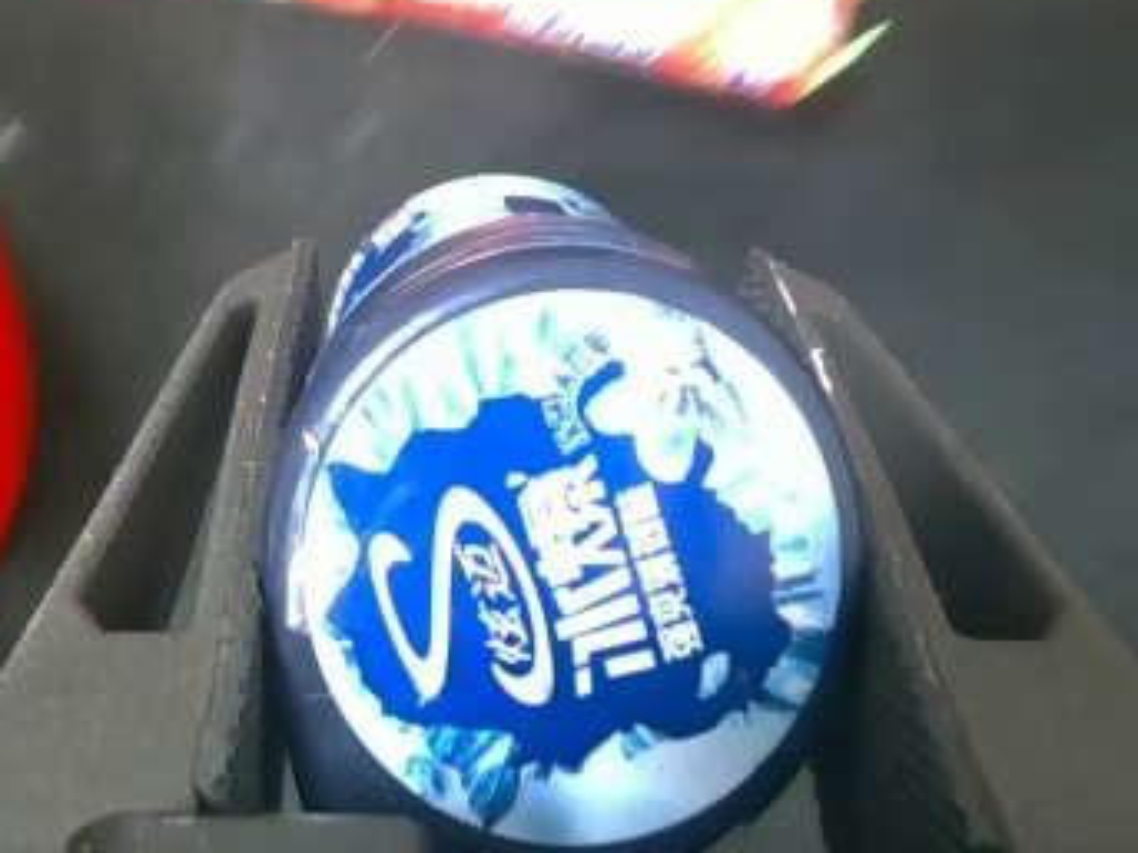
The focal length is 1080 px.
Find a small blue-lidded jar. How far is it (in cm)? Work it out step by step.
Position in the image: (565, 516)
Edges: (276, 491), (837, 623)
Size in the image = sqrt((837 - 276)^2 + (623 - 491)^2) = 576 px
Physical size: about 4.9 cm
Distance from the camera = focal length * physical size / size in the image = 1080 * 4.9 / 576 = 9.2 cm
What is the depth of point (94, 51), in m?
0.189
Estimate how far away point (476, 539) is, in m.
0.087
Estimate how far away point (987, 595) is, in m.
0.095
